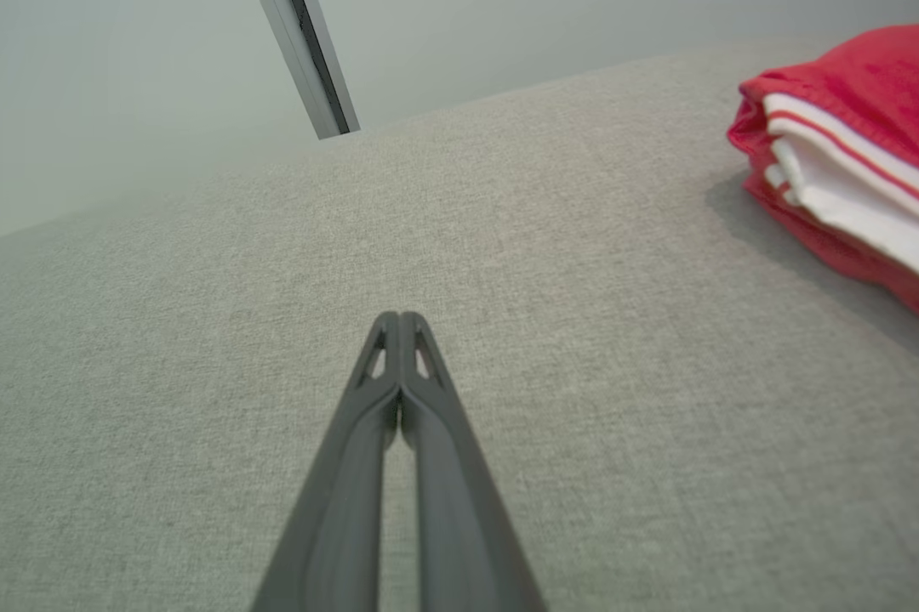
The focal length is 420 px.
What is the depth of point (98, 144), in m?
0.659
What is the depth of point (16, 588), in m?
0.144
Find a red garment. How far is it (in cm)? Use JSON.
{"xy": [865, 94], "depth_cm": 13.3}
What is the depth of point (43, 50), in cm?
55.8
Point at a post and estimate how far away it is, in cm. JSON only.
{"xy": [311, 69], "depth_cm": 60.2}
